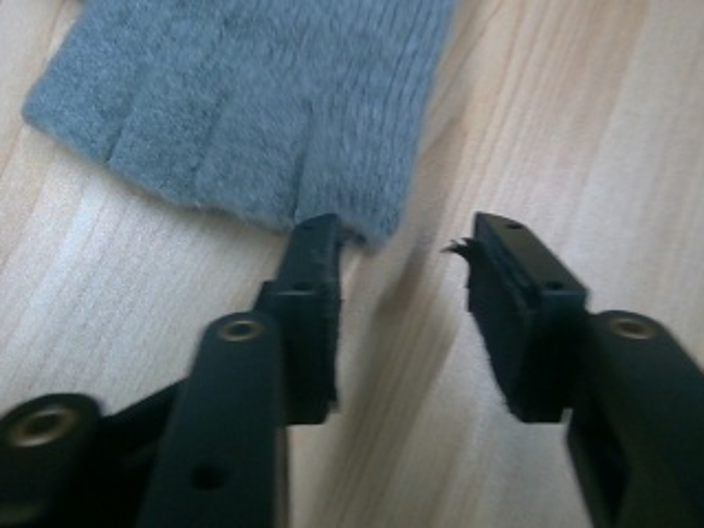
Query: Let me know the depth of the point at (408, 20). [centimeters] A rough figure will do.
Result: approximately 13 cm
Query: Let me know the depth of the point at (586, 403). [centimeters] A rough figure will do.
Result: approximately 7 cm
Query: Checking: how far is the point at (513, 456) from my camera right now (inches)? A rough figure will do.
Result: approximately 4 in
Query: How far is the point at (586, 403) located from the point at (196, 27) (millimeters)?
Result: approximately 126 mm
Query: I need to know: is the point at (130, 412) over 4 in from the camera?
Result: no
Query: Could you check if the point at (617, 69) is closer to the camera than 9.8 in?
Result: yes
